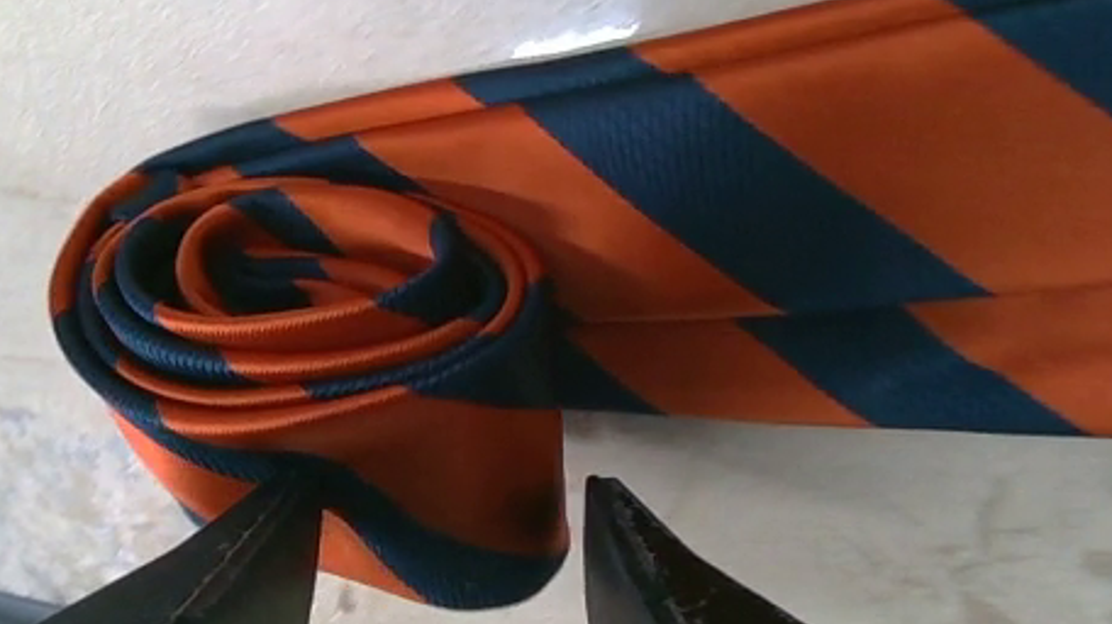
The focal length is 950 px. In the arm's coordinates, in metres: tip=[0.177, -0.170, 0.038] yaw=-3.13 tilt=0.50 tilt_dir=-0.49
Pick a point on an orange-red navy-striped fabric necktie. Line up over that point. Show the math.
Orange-red navy-striped fabric necktie: at (964, 198)
Going straight down, the gripper lands at: (448, 496)
Gap right in the picture ≈ 0.060 m
Gap up in the picture ≈ 0.055 m
Picture right, in the arm's axes = (cos(yaw), sin(yaw)) = (cos(-3.13), sin(-3.13)) = (-1.000, -0.012)
Picture up, in the arm's axes = (-sin(yaw), cos(yaw)) = (0.012, -1.000)
Move = gap right × picture right + gap up × picture up = 0.060 × (-1.000, -0.012) + 0.055 × (0.012, -1.000) = (-0.059, -0.056) m
Goal = tip + move = (0.177, -0.170) + (-0.059, -0.056) = (0.118, -0.226) m
Length of the move = √((-0.059)² + (-0.056)²) = 0.081 m
Lined up to begin with (within 0.02 m)? 0.081 ≥ 0.02, so no
